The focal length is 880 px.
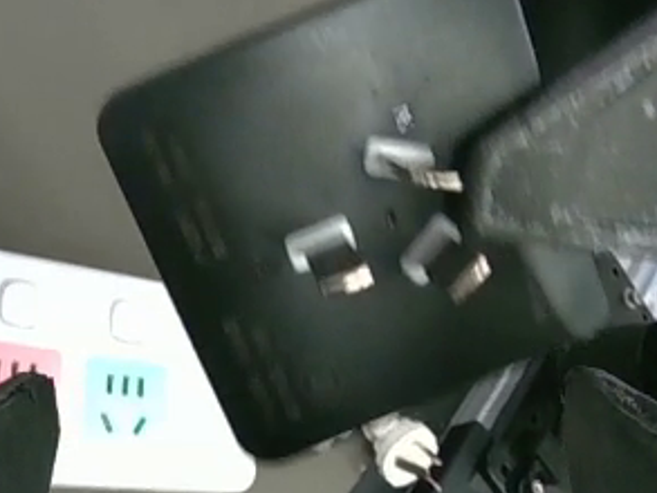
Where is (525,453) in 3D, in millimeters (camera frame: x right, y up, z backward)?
(109, -115, -485)

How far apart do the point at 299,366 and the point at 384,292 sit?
0.02 meters

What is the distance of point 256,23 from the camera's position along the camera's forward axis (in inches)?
17.45

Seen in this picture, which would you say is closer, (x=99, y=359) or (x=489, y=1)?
(x=489, y=1)

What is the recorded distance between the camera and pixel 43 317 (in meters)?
0.30

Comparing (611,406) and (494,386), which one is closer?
(611,406)

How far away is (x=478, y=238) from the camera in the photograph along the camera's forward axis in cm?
12.2

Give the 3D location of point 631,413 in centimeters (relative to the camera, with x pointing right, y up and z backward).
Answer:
(4.1, -2.3, -11.9)

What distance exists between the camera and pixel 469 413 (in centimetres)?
48.4

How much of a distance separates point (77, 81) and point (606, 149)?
0.962 feet

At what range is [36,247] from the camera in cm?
34.0

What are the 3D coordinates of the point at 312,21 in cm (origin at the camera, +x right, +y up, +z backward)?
(-0.2, 2.9, -11.4)

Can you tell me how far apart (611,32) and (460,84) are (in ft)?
0.29

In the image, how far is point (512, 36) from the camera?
119 mm

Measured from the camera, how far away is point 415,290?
12.4cm

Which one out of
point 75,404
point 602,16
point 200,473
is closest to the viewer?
point 602,16

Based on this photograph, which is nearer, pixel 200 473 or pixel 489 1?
pixel 489 1

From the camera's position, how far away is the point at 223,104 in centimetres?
11.5

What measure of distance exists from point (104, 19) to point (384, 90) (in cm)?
29.9

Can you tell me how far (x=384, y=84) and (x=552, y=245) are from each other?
0.03 meters

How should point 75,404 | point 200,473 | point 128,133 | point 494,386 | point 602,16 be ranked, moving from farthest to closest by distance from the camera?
point 494,386 → point 200,473 → point 75,404 → point 602,16 → point 128,133

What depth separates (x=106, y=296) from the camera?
32.1 centimetres

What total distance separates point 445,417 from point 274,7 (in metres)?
0.23
